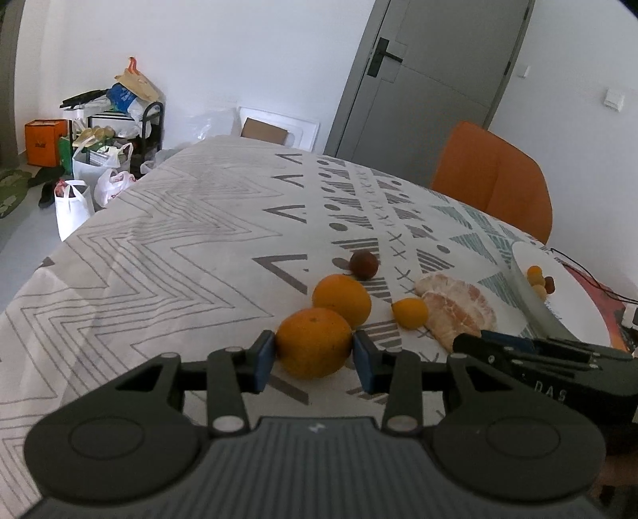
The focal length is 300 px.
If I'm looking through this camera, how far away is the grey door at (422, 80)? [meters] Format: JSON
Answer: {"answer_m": 1.328}
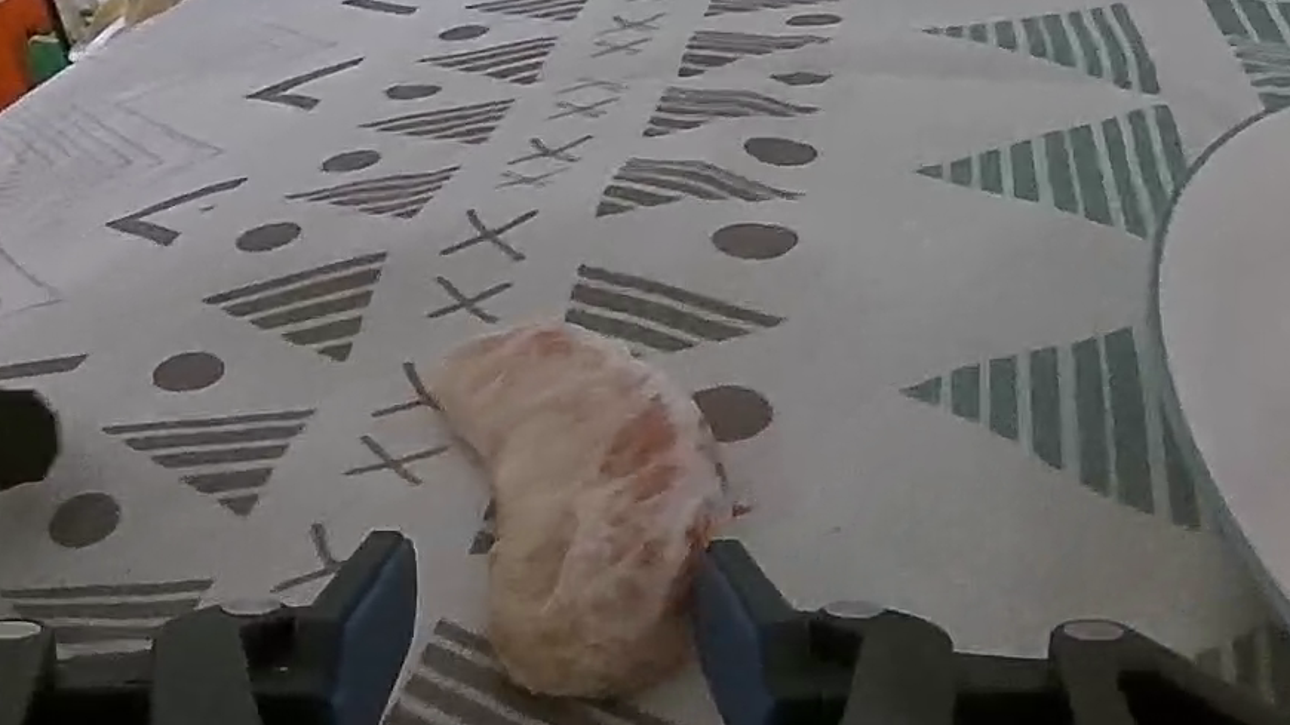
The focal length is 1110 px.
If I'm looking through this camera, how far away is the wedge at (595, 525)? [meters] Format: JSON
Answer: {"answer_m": 0.171}
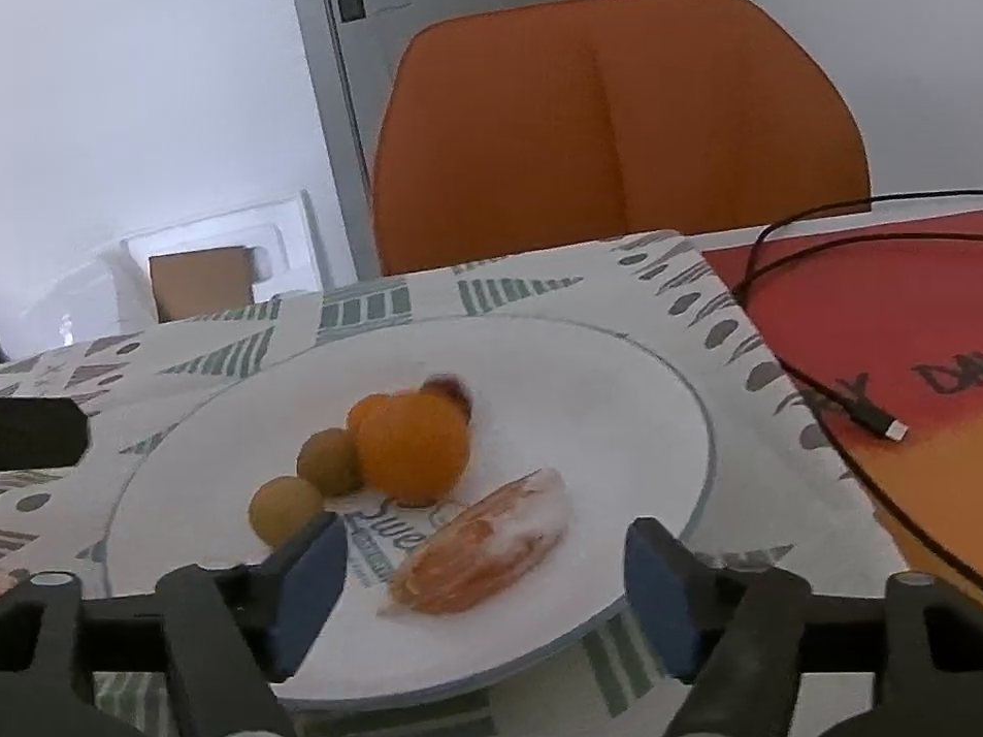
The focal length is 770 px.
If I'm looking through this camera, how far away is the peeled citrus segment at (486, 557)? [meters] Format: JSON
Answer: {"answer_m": 0.229}
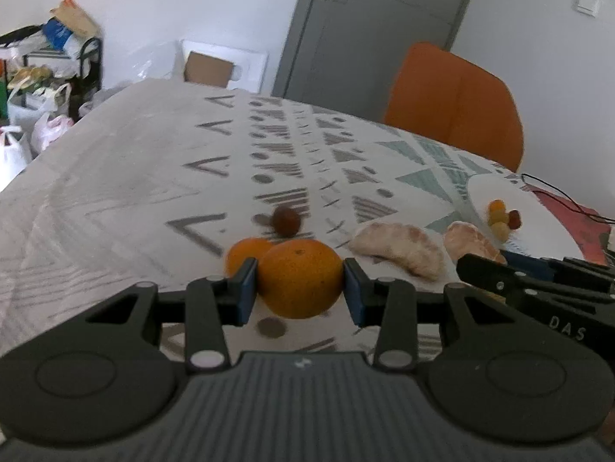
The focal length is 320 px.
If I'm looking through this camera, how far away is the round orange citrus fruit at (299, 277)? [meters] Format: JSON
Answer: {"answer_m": 0.128}
